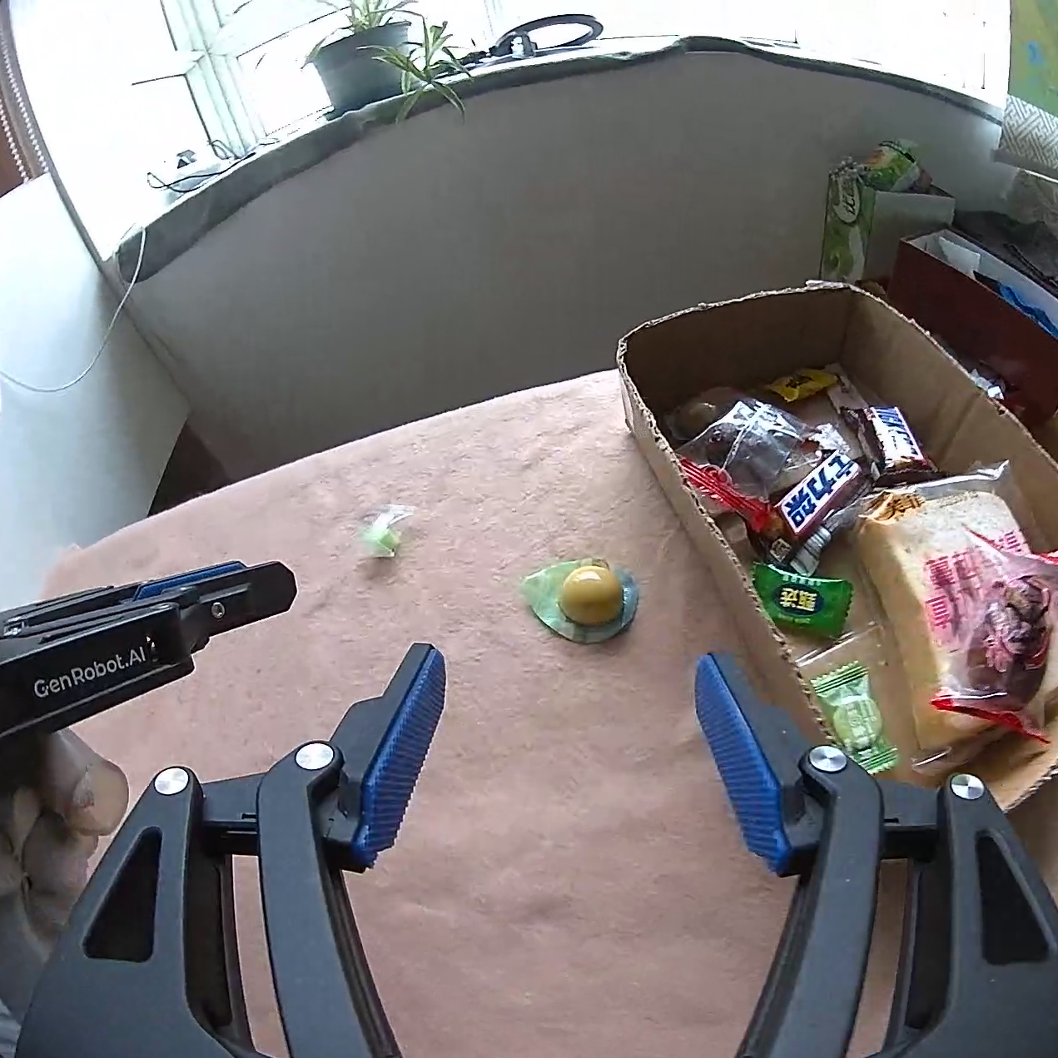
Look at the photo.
<question>From the camera's view, does putting your hand on the left side of the dark snack seen at (x=887, y=441) and pushing move the dark snack seen at (x=887, y=441) toward the yellow sweet seen at (x=592, y=591)?</question>
<answer>No.</answer>
<question>To crop the yellow sweet seen at (x=592, y=591) out of this picture while leaving the dark snack seen at (x=887, y=441) in, which edge, right or left, should the crop come from?</question>
<answer>Left.</answer>
<question>If you read the image row by row starting at the bottom edge, which of the yellow packet seen at (x=804, y=381) or the yellow sweet seen at (x=592, y=591) comes up first?</question>
<answer>The yellow sweet.</answer>
